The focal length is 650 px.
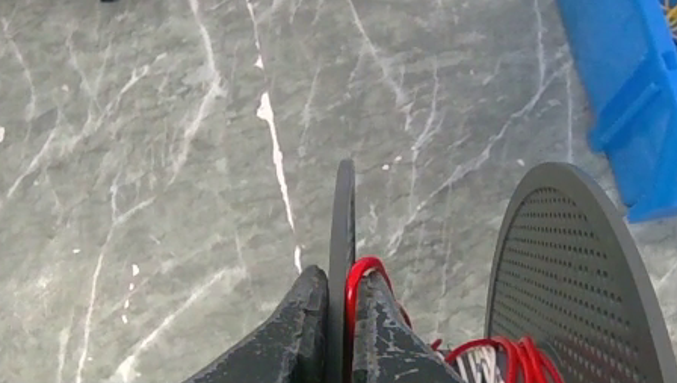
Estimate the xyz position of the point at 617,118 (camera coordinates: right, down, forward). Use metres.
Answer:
(0.177, -0.046, 0.405)

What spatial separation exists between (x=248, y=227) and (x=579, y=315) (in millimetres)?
291

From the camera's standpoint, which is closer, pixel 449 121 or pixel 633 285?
pixel 633 285

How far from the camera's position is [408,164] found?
1.455 feet

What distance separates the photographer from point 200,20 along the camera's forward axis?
1.573 ft

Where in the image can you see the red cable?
[510,370]

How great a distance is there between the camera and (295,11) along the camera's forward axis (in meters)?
0.484

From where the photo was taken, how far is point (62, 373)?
39.3 cm

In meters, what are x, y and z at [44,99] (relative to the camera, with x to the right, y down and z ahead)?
(-0.199, -0.063, 0.455)

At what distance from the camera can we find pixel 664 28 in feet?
1.156

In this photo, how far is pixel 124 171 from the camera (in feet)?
1.438

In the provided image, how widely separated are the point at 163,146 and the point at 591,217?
1.115 ft

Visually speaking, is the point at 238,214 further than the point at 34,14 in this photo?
No

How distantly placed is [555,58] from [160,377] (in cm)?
34.8

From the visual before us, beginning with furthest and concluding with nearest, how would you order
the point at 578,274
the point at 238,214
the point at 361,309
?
the point at 238,214 → the point at 578,274 → the point at 361,309

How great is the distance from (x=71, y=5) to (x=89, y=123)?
0.097 metres

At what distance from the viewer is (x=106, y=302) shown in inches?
16.07

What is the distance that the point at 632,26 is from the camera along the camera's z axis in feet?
1.243
